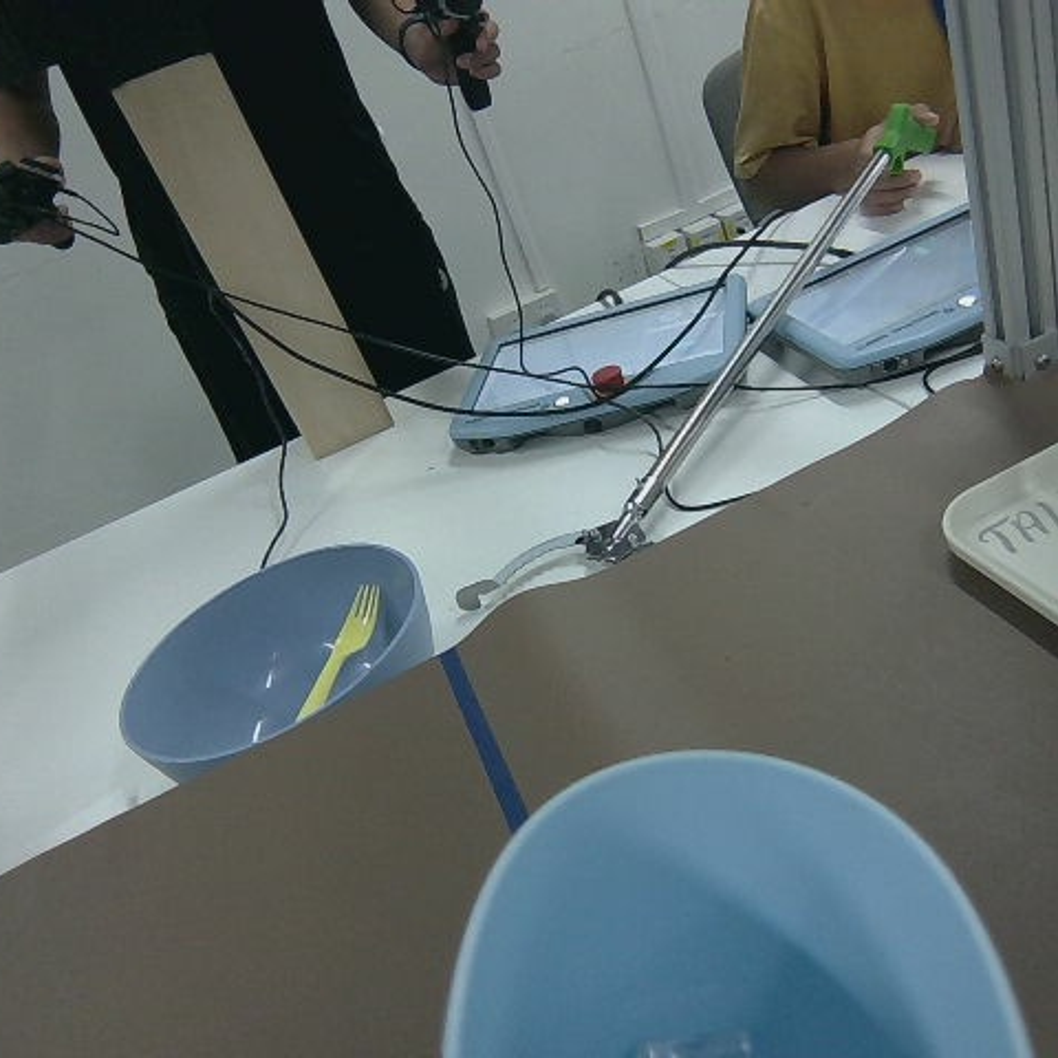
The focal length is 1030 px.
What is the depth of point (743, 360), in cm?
88.9
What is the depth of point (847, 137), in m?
1.356
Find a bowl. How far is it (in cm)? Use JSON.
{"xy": [223, 684], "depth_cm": 68.1}
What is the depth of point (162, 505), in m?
1.122
